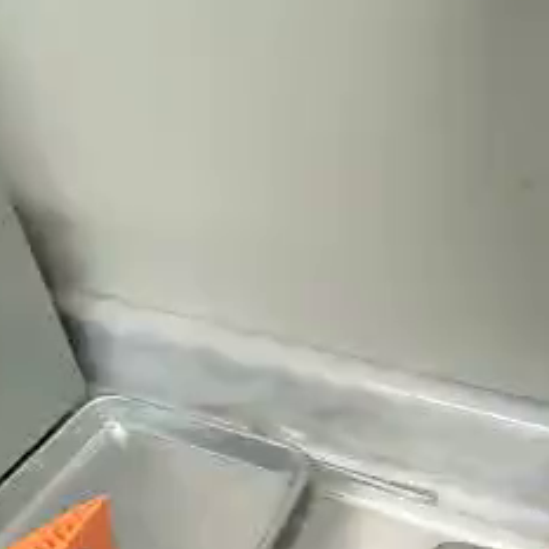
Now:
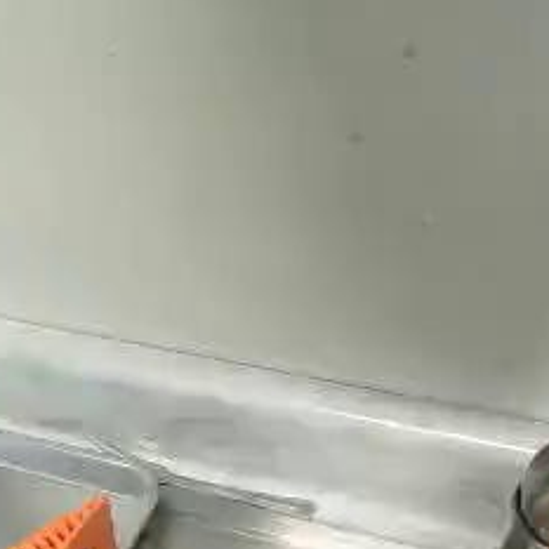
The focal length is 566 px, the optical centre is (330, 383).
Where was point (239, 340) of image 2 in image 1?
[390, 345]
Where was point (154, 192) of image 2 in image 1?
[350, 220]
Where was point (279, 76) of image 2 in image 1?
[473, 138]
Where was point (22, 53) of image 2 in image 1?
[275, 114]
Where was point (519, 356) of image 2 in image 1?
out of view
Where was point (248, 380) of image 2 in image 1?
[393, 379]
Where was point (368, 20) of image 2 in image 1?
out of view
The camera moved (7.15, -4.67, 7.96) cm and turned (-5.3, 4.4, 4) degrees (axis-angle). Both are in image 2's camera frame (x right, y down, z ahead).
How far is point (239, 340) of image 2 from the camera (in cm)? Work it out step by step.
Match in image 1: (390, 345)
Lens distortion: small
Without the rotation = (390, 345) rotated by (5.3, -4.4, -4) degrees = (342, 290)
Shift in x = 342 - 239 = 103 px
Pixels from centre = 342 - 330 = 12 px
Depth = (focal length · move right - pixels from centre · move ahead) / shift = (566 · 7.15 - 12 · 7.96) / 103 = (4046.9 - 95.52) / 103 = 3951.38 / 103 = 38.4 cm
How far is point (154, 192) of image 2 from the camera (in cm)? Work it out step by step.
Match in image 1: (350, 220)
Lens distortion: small
Without the rotation = (350, 220) rotated by (5.3, -4.4, -4) degrees = (293, 162)
Shift in x = 293 - 154 = 139 px
Pixels from centre = 293 - 330 = -37 px
Depth = (focal length · move right - pixels from centre · move ahead) / shift = (566 · 7.15 - (-37) · 7.96) / 139 = (4046.9 - (-294.52)) / 139 = 4341.42 / 139 = 31.2 cm
